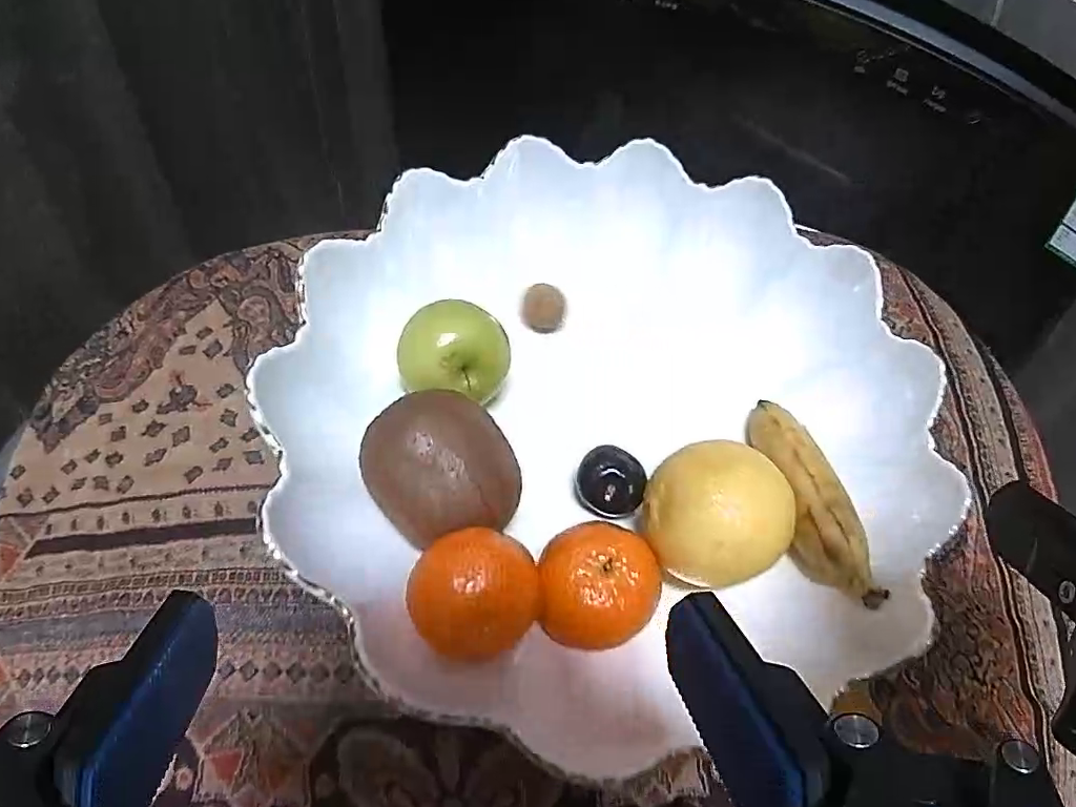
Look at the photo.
Operator: Tell me the width of the mandarin @ (475,591) in the real world.
(1) 4 centimeters
(2) 18 centimeters
(3) 9 centimeters
(4) 37 centimeters
Robot: 1
Operator: Say how far the lemon @ (720,510) is from the mandarin @ (475,591).
(1) 5 centimeters
(2) 9 centimeters
Robot: 2
Operator: the depth at the brown fruit @ (439,467)?
(1) 12 centimeters
(2) 22 centimeters
(3) 41 centimeters
Robot: 2
Operator: Work out how far the white bowl is from the camera's viewpoint.
(1) 30 centimeters
(2) 80 centimeters
(3) 49 centimeters
(4) 130 centimeters
Robot: 1
